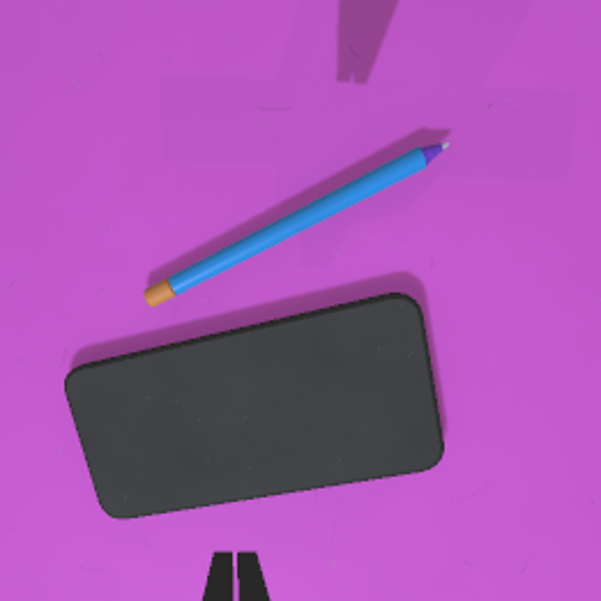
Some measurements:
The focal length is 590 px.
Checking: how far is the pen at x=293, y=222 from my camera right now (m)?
About 0.231 m.

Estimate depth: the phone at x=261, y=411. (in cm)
About 23.6 cm.

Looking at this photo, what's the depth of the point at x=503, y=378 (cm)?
About 24.1 cm.

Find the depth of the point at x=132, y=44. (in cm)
About 23.6 cm.

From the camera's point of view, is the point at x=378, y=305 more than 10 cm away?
Yep.

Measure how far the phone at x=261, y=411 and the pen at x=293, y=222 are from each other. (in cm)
About 7.4 cm.

